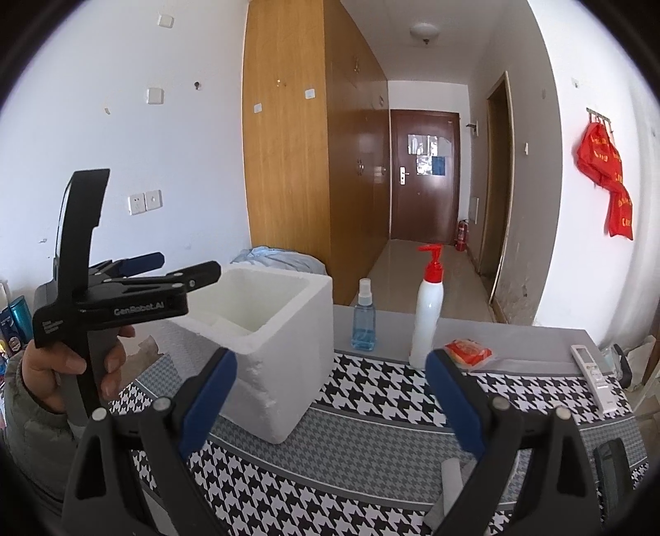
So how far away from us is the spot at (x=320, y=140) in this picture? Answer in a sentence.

The depth is 1.24 meters.

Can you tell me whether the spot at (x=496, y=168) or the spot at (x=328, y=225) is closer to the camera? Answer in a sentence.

The closer one is the spot at (x=328, y=225).

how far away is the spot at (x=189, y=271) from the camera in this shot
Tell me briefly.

Maybe 0.17 meters.

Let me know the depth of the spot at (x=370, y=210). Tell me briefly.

About 2.38 meters from the camera.

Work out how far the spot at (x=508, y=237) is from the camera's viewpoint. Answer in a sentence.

The camera is 1.62 meters from the spot at (x=508, y=237).

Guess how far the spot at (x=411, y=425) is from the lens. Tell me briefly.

Somewhere near 0.28 meters.

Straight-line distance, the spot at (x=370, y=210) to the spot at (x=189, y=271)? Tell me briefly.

About 2.37 meters, straight-line.

